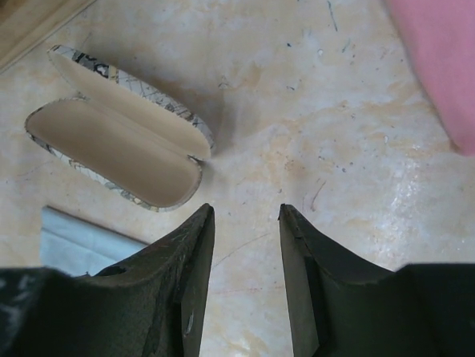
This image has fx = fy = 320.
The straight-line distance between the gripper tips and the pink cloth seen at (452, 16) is 17.9 cm.
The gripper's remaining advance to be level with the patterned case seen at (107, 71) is 12.5 cm.
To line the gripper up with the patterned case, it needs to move 10.7 cm left.
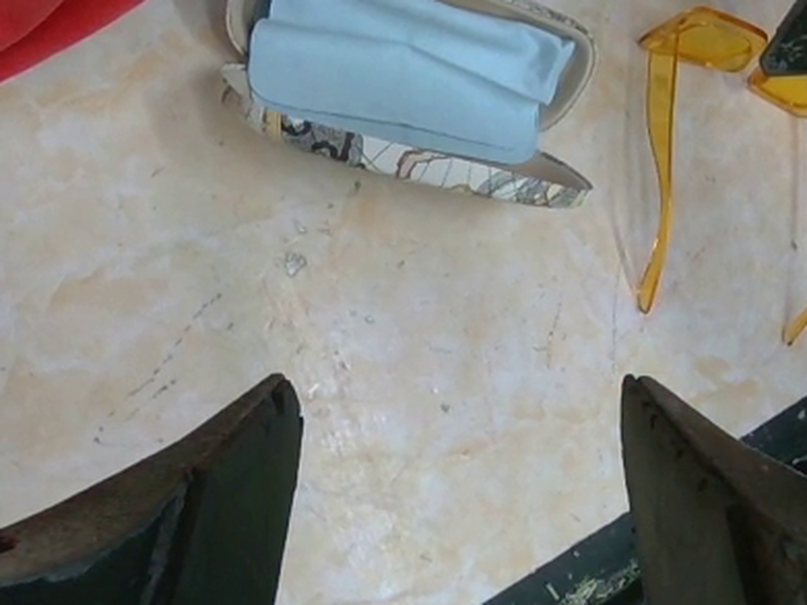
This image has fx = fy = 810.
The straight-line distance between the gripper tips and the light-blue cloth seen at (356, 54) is 21.4 cm.
